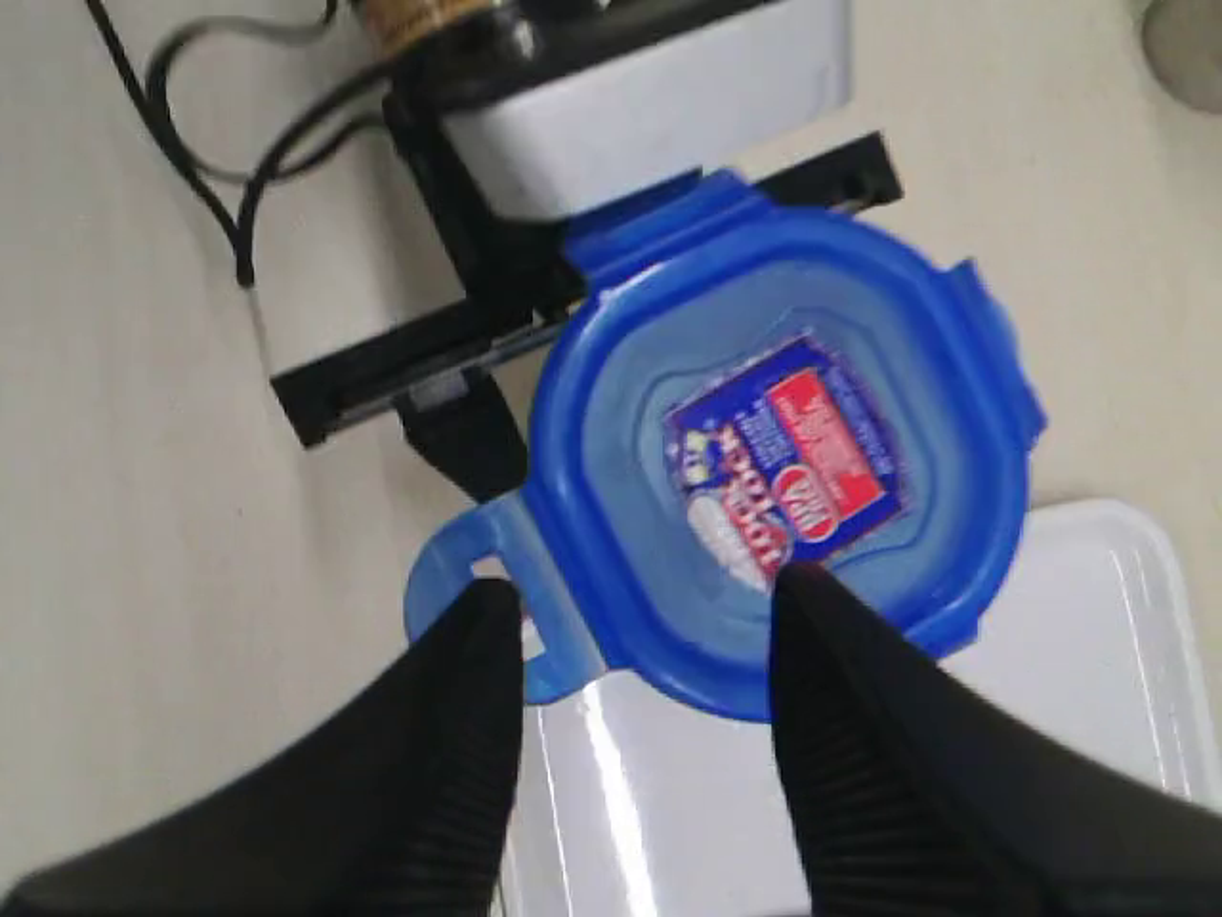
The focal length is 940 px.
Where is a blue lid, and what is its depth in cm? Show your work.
Location: (770, 390)
Endpoints: (655, 684), (873, 229)
Size in the image = sqrt((873 - 655)^2 + (684 - 229)^2) = 505 px
Real size ≈ 8.9 cm
Depth = focal length * real size / size in the image = 940 * 8.9 / 505 = 16.6 cm
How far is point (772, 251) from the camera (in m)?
0.17
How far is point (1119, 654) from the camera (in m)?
0.37
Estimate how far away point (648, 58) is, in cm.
15.4
